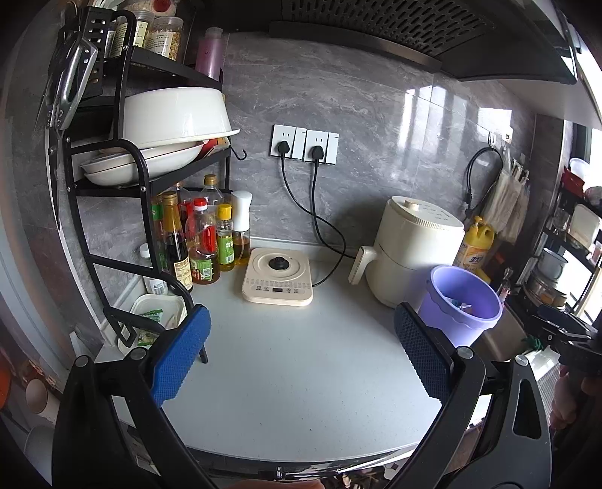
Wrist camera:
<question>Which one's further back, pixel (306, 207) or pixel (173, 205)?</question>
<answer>The more distant is pixel (306, 207).</answer>
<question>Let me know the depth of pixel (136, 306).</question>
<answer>I'd estimate 0.415 m.</answer>
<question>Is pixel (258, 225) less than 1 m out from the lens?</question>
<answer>yes</answer>
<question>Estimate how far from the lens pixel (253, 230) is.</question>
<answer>Close to 0.692 m.</answer>
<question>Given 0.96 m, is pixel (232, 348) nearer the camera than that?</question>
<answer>yes</answer>
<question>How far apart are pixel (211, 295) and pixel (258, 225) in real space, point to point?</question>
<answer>My estimate is 0.258 m.</answer>
